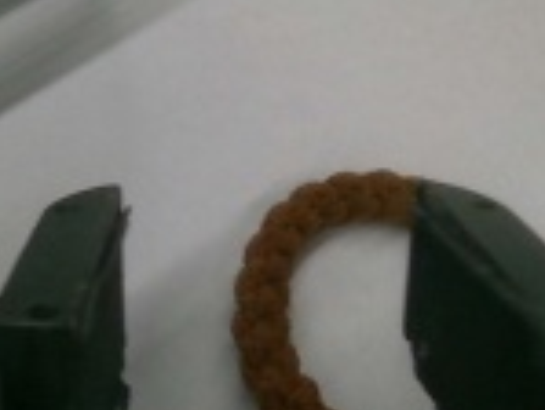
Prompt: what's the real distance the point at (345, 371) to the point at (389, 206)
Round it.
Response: I'd say 3 centimetres.

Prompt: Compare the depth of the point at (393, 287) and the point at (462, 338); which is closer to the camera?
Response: The point at (462, 338) is closer to the camera.

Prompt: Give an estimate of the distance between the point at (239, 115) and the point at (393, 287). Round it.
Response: Just about 4 centimetres.

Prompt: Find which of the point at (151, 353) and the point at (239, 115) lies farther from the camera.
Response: The point at (239, 115) is more distant.

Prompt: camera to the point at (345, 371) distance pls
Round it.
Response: That's 12 centimetres.

